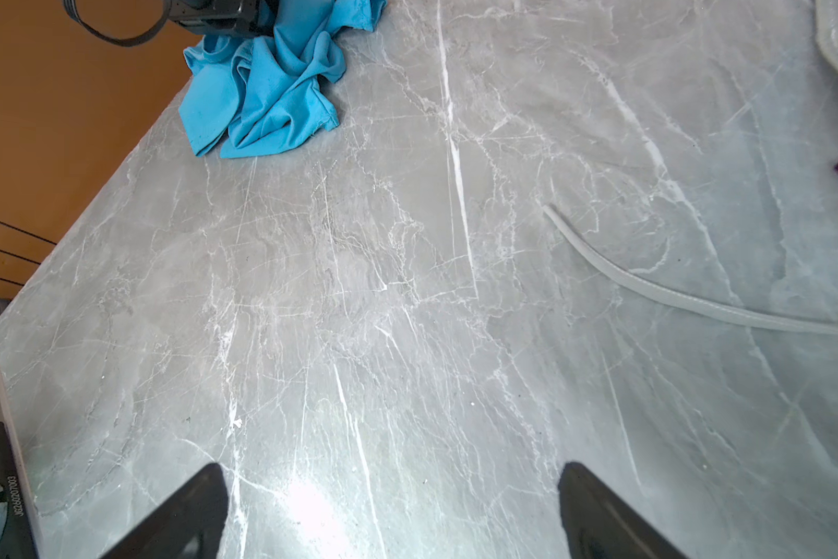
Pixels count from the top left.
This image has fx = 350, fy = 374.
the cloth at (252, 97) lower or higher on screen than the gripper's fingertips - higher
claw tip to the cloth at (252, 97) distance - 36.1 centimeters
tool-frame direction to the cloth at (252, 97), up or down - up
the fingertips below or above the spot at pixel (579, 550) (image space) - above
